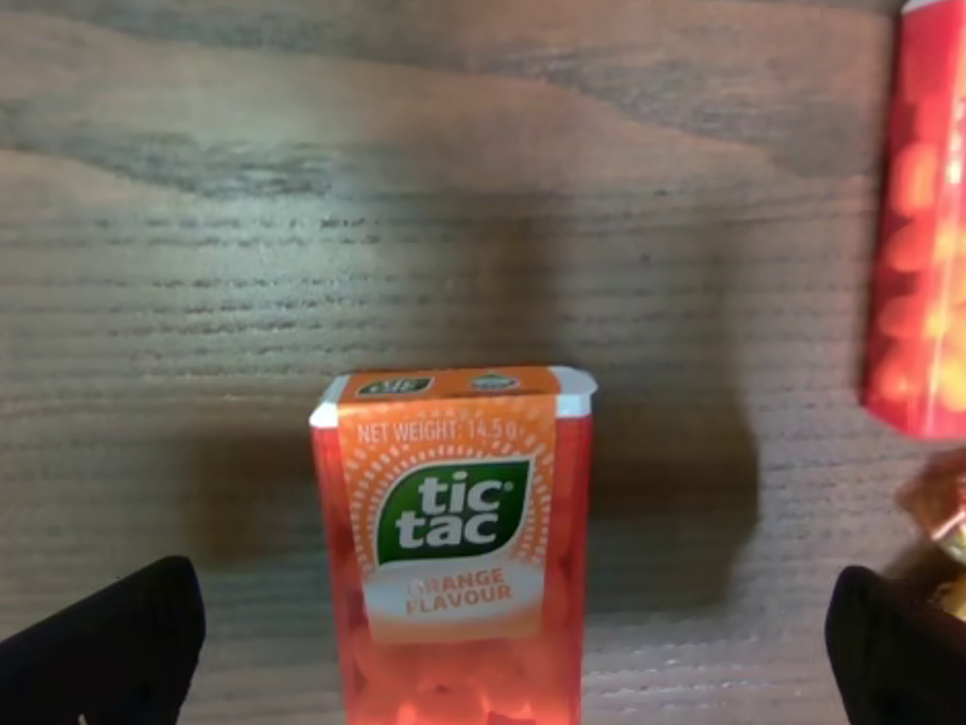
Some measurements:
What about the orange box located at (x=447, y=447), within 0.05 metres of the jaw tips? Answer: yep
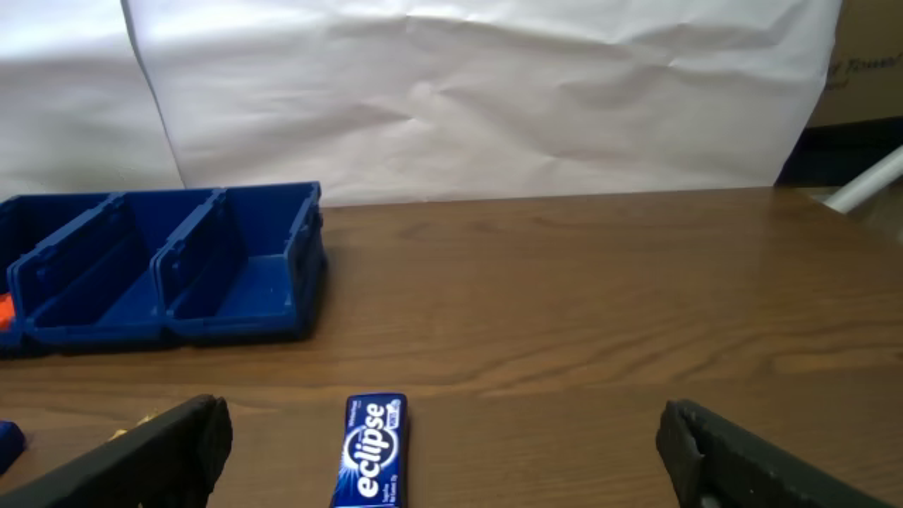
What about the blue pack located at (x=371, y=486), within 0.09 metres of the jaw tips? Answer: nope
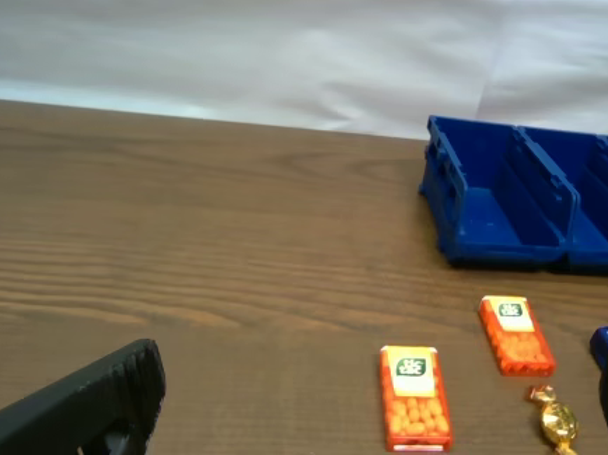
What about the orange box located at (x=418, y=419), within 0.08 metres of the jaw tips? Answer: nope
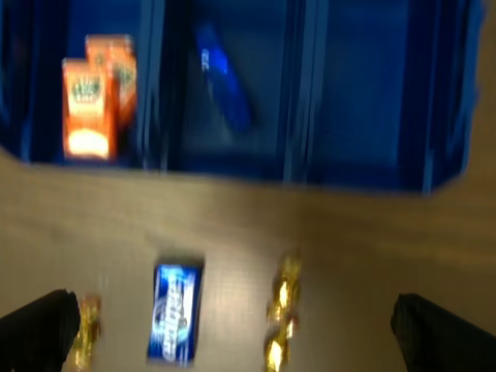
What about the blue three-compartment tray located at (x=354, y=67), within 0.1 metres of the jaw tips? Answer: nope
